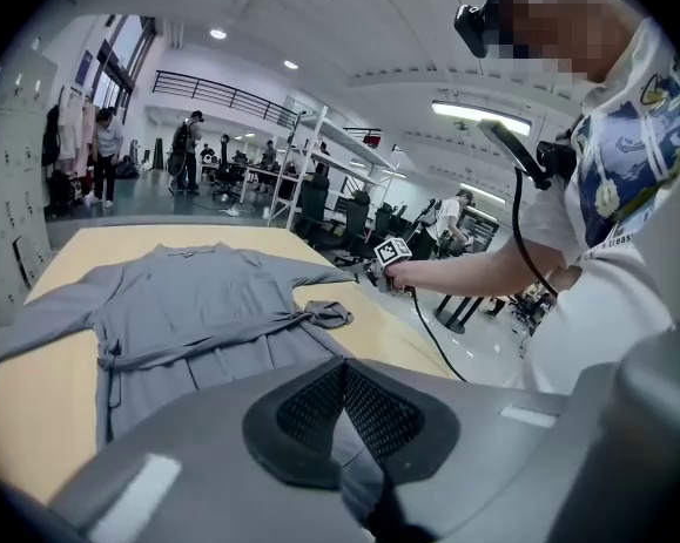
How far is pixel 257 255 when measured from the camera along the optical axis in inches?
23.42

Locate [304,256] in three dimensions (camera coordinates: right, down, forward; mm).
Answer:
(-151, -66, 752)

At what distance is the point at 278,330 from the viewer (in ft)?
1.143

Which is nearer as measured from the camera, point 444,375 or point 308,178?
point 444,375

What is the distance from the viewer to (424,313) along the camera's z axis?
2275mm

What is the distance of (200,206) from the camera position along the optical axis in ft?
7.439

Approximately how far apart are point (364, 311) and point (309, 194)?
75.69 inches

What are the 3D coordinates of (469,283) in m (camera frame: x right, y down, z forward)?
(0.303, 0.027, 0.362)

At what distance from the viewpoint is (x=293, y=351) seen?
31.7cm

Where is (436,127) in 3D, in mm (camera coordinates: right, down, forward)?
(1790, -2714, 2534)

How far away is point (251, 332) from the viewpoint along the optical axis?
309mm

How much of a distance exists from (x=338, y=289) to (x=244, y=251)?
0.356 metres

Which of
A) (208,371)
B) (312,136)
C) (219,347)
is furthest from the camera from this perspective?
(312,136)

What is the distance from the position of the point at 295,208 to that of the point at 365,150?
153.3cm

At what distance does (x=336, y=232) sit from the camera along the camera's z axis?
2460 mm

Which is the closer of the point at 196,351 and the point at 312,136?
the point at 196,351

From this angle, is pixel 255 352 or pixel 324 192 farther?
pixel 324 192

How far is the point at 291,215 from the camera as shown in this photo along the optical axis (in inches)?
88.88

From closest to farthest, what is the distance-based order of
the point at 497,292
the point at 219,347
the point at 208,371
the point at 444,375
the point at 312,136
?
the point at 208,371 → the point at 219,347 → the point at 497,292 → the point at 444,375 → the point at 312,136

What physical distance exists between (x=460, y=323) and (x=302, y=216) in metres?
2.692

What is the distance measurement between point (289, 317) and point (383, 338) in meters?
0.251

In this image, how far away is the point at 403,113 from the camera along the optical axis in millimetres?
2525

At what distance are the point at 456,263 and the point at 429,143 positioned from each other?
13.539 ft
